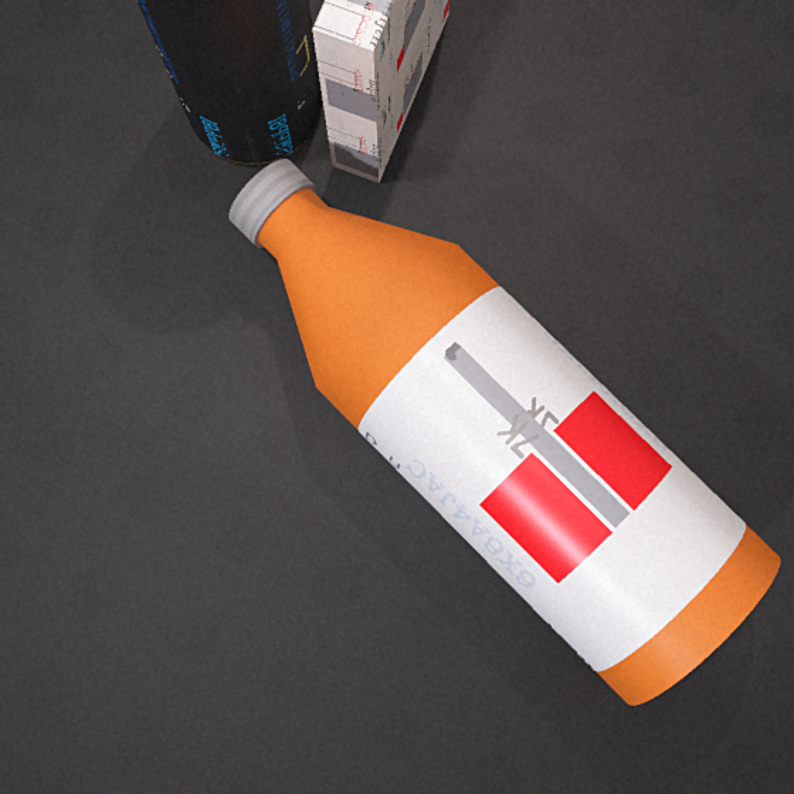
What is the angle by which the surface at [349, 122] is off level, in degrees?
roughly 90 degrees
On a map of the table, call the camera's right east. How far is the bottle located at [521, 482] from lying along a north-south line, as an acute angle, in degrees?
roughly 45 degrees
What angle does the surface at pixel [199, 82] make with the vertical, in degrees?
roughly 0 degrees
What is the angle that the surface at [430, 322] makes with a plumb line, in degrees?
roughly 87 degrees
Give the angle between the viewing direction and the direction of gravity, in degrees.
roughly 10 degrees
